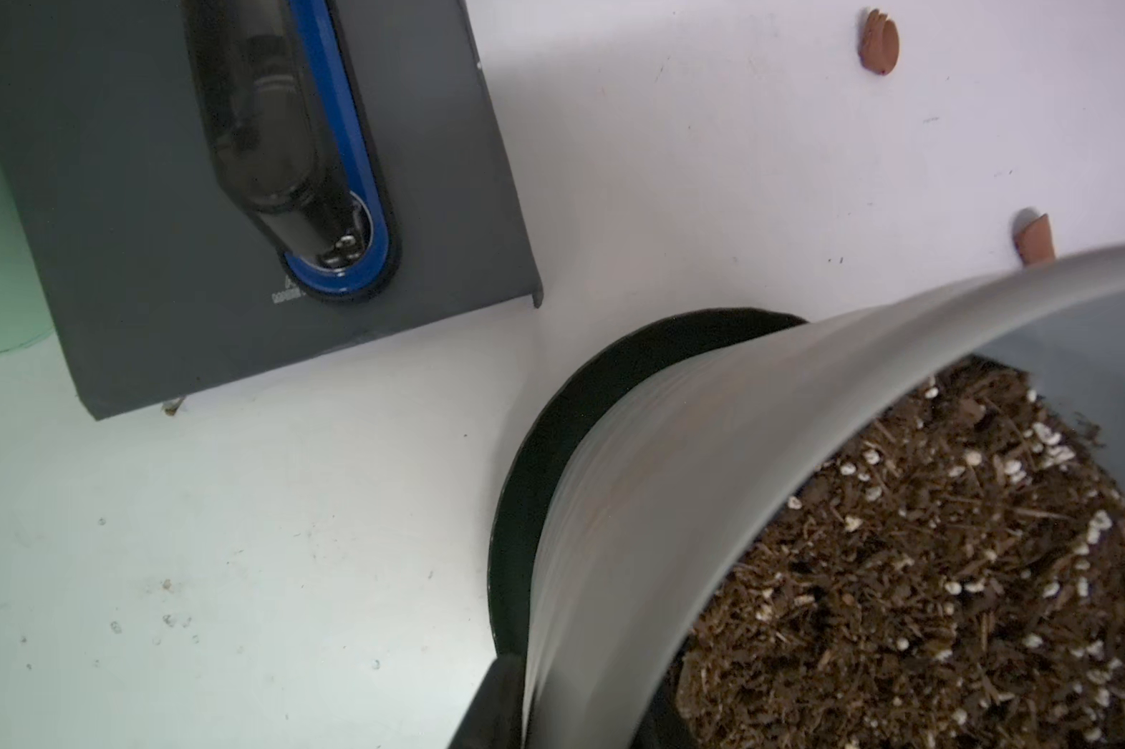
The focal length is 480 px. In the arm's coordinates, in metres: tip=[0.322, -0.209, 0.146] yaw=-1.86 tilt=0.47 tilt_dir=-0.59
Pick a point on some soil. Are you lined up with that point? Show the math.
Soil: pixel (853, 627)
Going straight down, the gripper lands at: (533, 513)
Offset right in the picture ≈ 0.111 m
Offset up in the picture ≈ -0.026 m
Picture right, in the arm's axes = (cos(yaw), sin(yaw)) = (cos(-1.86), sin(-1.86)) = (-0.285, -0.958)
Picture up, in the arm's axes = (-sin(yaw), cos(yaw)) = (0.958, -0.285)
Move = offset right * picture right + offset up * picture up = 0.111 * (-0.285, -0.958) + (-0.026) * (0.958, -0.285) = (-0.057, -0.099) m
Target = tip + move = (0.322, -0.209) + (-0.057, -0.099) = (0.265, -0.308) m
Length of the move = sqrt((-0.057)^2 + (-0.099)^2) = 0.114 m
Lined up (within 0.02 m)? 0.114 >= 0.02, so no
